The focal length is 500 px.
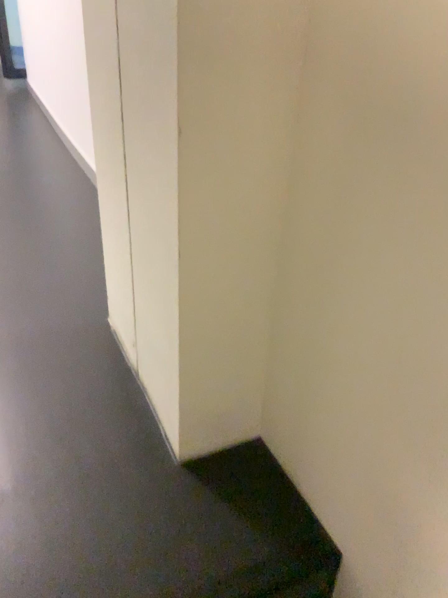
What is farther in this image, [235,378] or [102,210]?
[102,210]

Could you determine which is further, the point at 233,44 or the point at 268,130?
the point at 268,130

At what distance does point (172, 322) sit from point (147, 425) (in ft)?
1.09

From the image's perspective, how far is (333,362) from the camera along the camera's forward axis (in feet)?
2.54

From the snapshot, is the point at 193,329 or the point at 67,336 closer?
the point at 193,329

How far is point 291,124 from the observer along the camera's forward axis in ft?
2.46

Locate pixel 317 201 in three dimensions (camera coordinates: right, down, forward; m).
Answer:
(0.14, -0.13, 0.73)

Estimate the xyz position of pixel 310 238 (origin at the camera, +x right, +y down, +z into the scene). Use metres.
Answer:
(0.13, -0.08, 0.77)

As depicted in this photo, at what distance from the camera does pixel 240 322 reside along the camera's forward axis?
893mm

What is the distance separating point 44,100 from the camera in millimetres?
3678

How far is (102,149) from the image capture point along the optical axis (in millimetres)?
1029

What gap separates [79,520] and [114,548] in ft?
0.29

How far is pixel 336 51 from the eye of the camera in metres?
0.64

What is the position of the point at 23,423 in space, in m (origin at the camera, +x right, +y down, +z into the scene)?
(-0.43, 0.28, 1.09)

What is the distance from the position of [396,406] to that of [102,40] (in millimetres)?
813

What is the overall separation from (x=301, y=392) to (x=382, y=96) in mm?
507

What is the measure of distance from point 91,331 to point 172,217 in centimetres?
73

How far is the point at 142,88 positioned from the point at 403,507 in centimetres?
72

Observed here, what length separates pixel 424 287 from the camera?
0.58 m

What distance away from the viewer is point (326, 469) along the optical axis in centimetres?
85

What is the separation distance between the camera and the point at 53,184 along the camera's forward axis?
8.12 ft

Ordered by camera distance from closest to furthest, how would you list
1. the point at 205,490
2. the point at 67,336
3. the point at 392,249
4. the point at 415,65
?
the point at 415,65 → the point at 392,249 → the point at 205,490 → the point at 67,336

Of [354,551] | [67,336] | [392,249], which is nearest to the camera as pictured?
[392,249]
